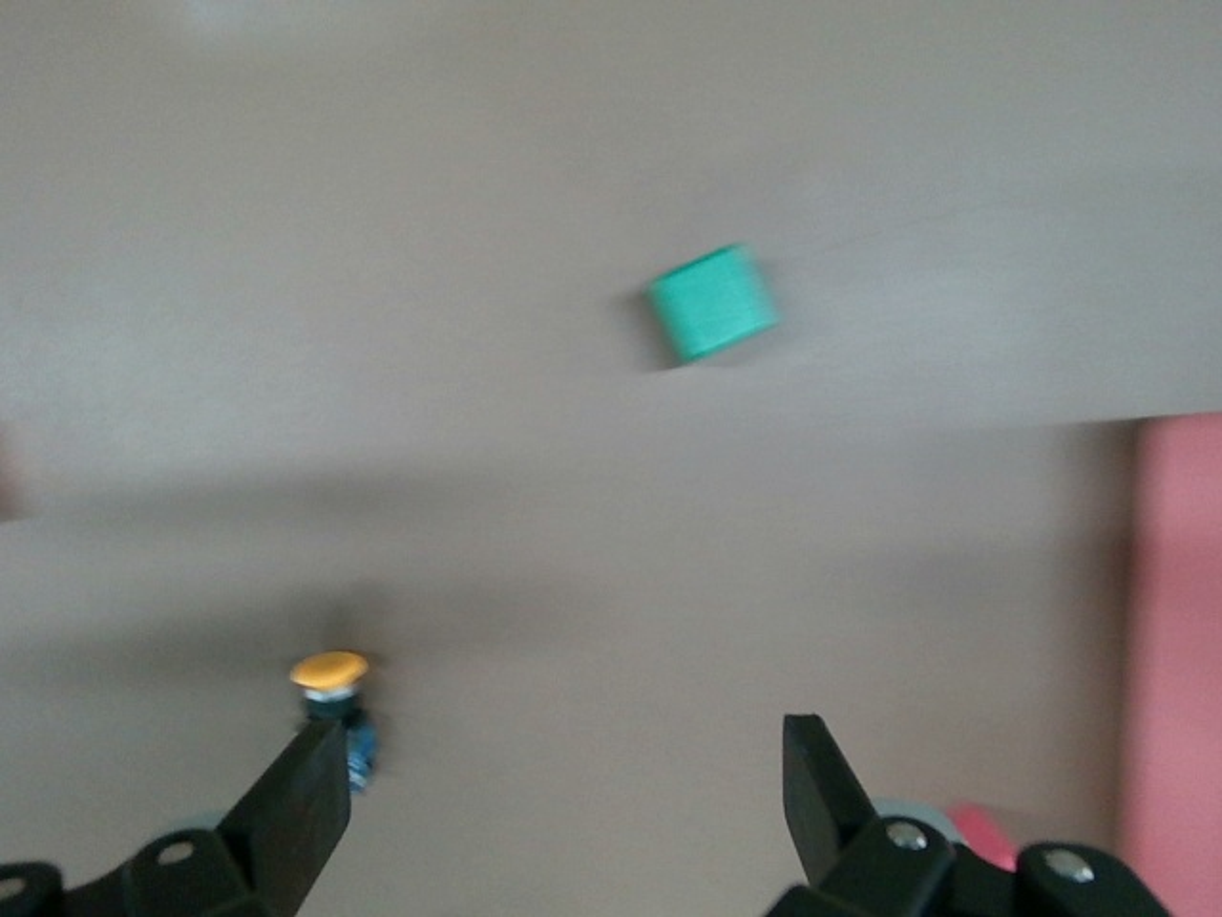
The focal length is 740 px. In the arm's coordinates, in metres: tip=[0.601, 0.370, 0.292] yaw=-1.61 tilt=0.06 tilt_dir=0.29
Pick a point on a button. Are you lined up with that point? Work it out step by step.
Button: pixel (337, 698)
Spot straight below the gripper: (602, 528)
Gap right in the image ~ -0.158 m
Gap up in the image ~ -0.097 m
Image right, in the arm's axes = (cos(yaw), sin(yaw)) = (cos(-1.61), sin(-1.61)) = (-0.039, -0.999)
Image up, in the arm's axes = (-sin(yaw), cos(yaw)) = (0.999, -0.039)
Move = gap right * image right + gap up * image up = -0.158 * (-0.039, -0.999) + (-0.097) * (0.999, -0.039) = (-0.091, 0.162) m
New position = tip + move = (0.601, 0.370) + (-0.091, 0.162) = (0.510, 0.532) m
Length of the move = sqrt((-0.091)**2 + 0.162**2) = 0.186 m
Lined up (within 0.02 m)? 0.186 >= 0.02, so no
